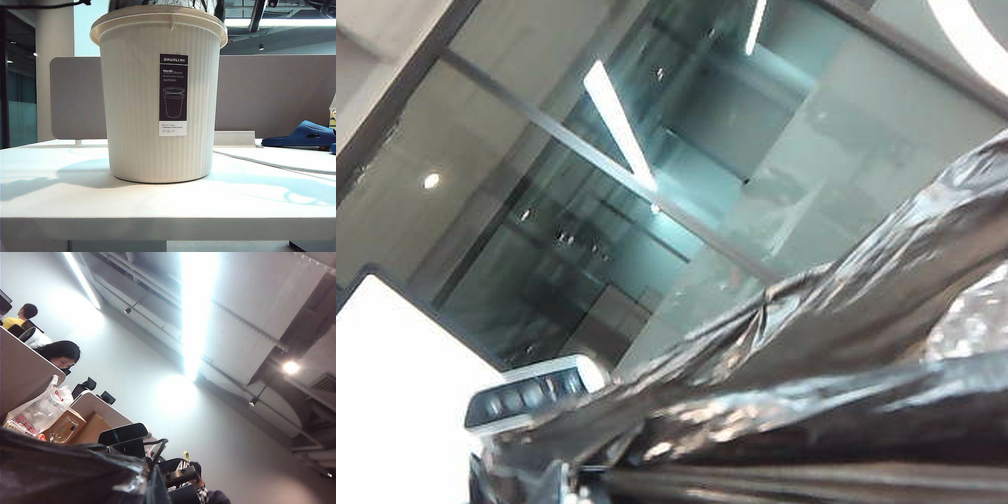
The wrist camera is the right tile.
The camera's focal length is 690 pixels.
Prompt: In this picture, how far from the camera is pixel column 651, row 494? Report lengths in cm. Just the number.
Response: 12.1

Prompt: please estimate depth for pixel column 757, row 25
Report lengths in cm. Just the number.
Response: 310.9

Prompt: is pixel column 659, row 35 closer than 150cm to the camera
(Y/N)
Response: N

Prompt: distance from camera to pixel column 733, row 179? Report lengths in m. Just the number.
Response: 3.077

